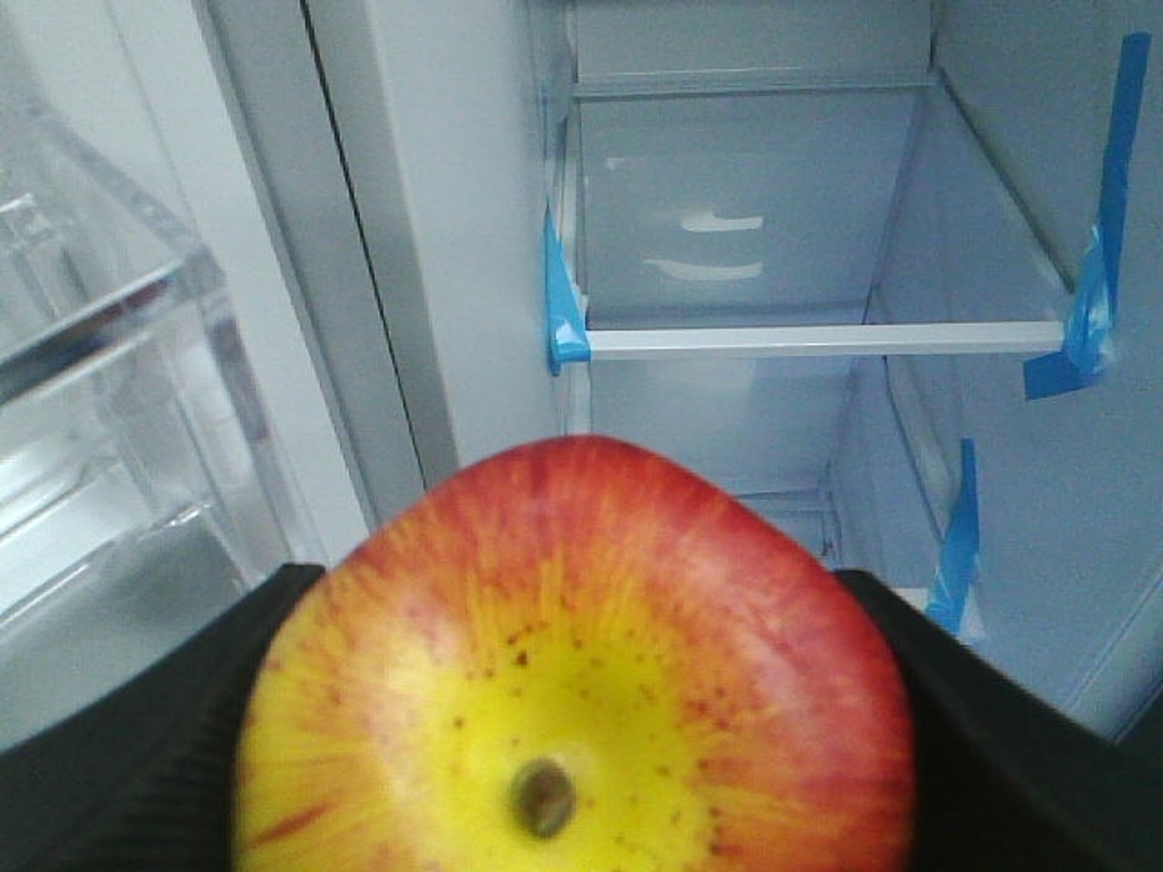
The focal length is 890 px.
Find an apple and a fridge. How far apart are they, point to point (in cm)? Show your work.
Apple: pixel (578, 667), depth ≈ 8.5 cm
Fridge: pixel (624, 258), depth ≈ 85.5 cm
Difference across the image ≈ 17.2 cm
Depth difference = 85.5 − 8.5 = 77.0 cm
Distance = √(difference across the image² + depth difference²) = √(17.2² + 77.0²) = 78.9 cm
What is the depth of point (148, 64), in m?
0.176
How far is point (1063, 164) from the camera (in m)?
0.535
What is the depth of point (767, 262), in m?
0.861
